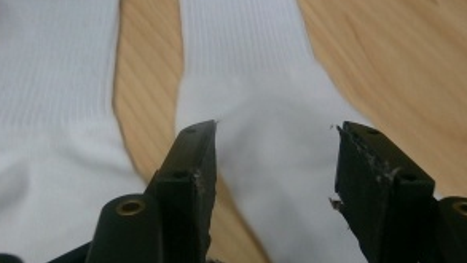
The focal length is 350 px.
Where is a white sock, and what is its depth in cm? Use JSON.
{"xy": [257, 85], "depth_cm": 18.8}
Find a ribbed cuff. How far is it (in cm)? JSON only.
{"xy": [40, 77], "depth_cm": 17.6}
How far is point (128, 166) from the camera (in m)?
0.162
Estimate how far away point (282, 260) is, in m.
0.153
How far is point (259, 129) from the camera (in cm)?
17.7
